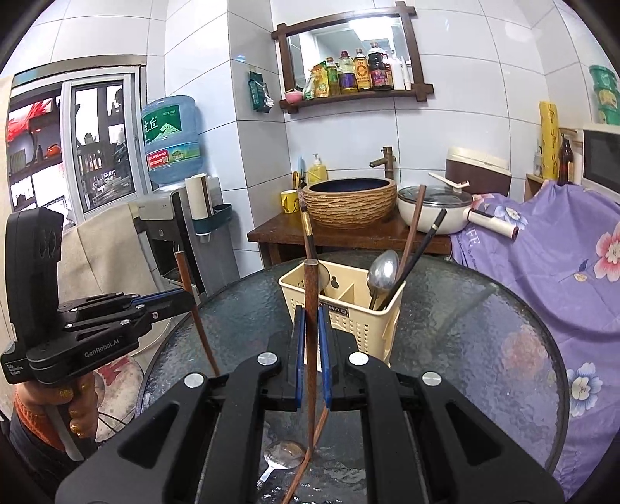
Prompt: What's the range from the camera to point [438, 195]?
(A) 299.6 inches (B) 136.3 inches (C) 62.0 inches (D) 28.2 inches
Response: D

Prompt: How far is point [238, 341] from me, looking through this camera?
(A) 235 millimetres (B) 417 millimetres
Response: B

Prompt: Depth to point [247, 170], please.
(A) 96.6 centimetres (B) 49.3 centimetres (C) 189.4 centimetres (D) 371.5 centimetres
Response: A

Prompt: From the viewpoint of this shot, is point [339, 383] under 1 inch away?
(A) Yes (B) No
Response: B

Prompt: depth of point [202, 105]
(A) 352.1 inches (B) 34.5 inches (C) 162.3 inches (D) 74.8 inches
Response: B

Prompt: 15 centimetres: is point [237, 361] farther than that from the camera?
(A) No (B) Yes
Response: B

